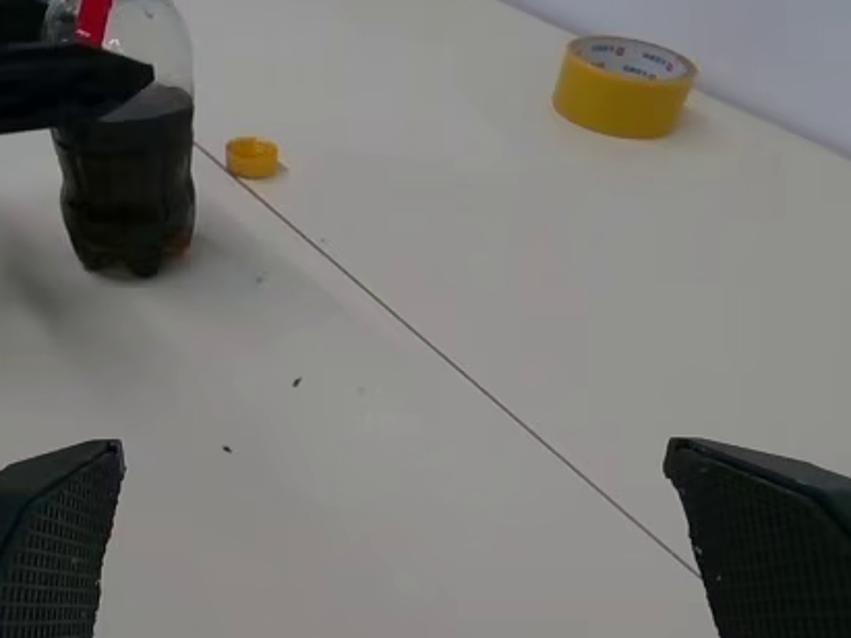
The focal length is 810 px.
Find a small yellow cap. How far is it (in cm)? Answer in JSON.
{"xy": [253, 156], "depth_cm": 46.0}
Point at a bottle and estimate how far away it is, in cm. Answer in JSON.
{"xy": [123, 139], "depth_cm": 33.6}
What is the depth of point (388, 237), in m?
0.43
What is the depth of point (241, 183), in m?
0.46
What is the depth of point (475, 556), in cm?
28.0
